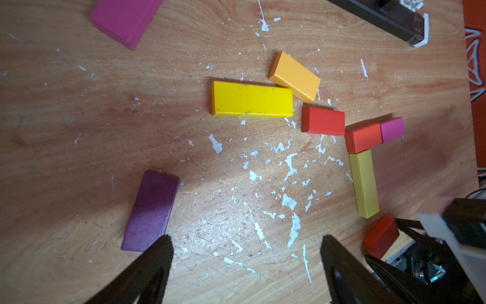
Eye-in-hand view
1. Gripper needs to go left or right to reach the purple block at (151, 210)?
left
2. What forward distance along the gripper's axis separates the fingertips from the purple block at (151, 210)? Answer in mm.
40 mm
